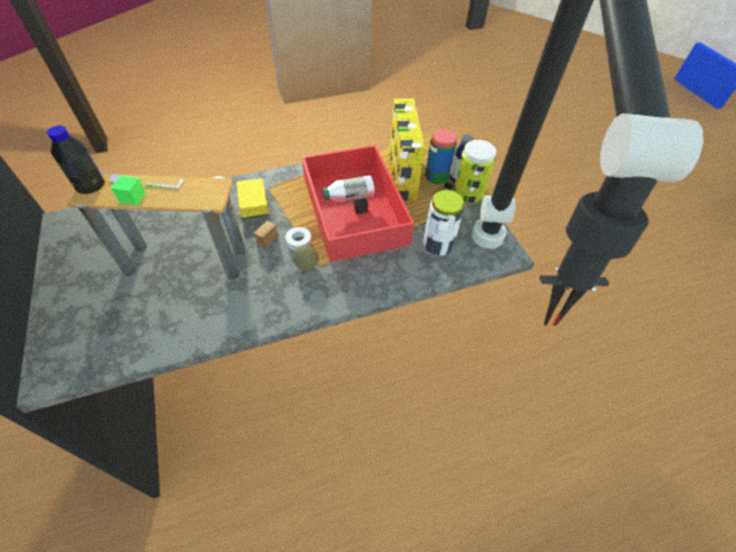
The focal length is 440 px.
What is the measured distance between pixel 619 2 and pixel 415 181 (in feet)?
2.104

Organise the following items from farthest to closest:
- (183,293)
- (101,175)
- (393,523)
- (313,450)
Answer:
(313,450) → (393,523) → (183,293) → (101,175)

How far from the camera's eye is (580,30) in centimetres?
65.4

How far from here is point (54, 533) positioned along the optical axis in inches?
51.52

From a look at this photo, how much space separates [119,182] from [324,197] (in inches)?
17.02

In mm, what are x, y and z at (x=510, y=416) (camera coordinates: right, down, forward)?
(506, 502, 1557)

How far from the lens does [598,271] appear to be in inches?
19.93

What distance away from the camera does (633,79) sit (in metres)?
0.434

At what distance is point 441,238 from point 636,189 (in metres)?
0.563

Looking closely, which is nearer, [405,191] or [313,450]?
[405,191]

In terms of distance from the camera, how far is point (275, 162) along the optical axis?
2.375 m

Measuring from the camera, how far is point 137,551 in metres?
1.286

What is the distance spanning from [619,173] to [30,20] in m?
2.409

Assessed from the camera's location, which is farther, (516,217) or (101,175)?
(516,217)

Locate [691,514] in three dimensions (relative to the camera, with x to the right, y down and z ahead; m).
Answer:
(1.023, 0.754, 1.382)

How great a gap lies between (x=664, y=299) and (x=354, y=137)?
1.750 metres

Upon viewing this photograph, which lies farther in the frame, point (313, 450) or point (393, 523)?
point (313, 450)

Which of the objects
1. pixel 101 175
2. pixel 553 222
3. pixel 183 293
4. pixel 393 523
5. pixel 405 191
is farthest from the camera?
pixel 553 222

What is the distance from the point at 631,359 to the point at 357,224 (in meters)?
1.308

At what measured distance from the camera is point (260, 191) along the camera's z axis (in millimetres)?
1100

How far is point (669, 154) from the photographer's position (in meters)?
0.397

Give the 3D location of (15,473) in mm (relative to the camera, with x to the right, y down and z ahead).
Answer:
(-1133, 634, 1405)

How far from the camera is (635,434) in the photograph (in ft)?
5.024
